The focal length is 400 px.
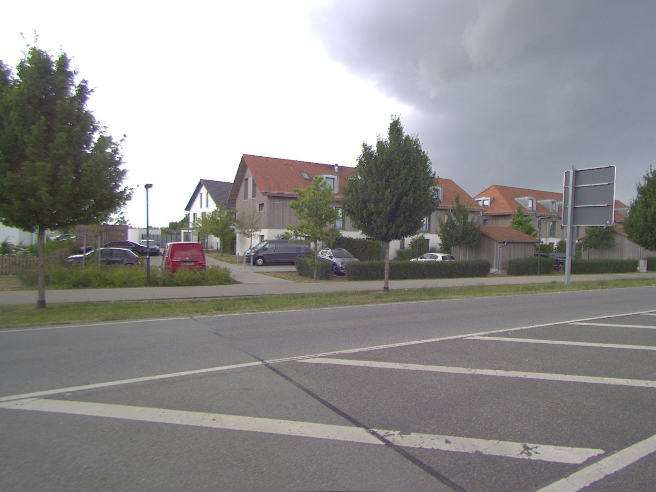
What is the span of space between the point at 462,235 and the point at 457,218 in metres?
1.55

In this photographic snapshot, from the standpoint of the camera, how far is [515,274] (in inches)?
1029

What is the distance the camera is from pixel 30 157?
33.6 feet

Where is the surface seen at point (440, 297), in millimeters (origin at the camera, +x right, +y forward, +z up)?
(3223, 11465, -1423)

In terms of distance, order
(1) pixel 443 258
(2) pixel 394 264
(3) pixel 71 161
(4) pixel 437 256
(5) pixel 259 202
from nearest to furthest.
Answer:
1. (3) pixel 71 161
2. (2) pixel 394 264
3. (1) pixel 443 258
4. (4) pixel 437 256
5. (5) pixel 259 202

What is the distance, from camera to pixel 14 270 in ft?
51.9

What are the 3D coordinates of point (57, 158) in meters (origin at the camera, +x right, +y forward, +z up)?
(-6.67, 10.18, 2.07)

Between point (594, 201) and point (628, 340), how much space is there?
16315 mm

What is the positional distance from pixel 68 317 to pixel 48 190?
3.81m

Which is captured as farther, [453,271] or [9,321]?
[453,271]

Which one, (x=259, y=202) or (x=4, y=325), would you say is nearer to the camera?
(x=4, y=325)

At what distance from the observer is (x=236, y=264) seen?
94.4 feet

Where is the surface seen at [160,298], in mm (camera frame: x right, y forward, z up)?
(-5502, 13484, -1664)

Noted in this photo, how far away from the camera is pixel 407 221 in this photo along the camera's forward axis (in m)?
16.1

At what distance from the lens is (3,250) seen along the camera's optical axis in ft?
63.5

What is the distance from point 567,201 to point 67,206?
71.7 ft

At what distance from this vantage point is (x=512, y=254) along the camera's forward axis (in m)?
29.5

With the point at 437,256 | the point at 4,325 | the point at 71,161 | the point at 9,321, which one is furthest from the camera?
the point at 437,256

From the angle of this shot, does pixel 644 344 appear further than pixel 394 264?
No

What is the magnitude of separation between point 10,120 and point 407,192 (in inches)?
468

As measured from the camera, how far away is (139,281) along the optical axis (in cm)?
1713

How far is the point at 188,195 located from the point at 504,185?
1889 inches

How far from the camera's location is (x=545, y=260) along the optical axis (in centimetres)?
3092
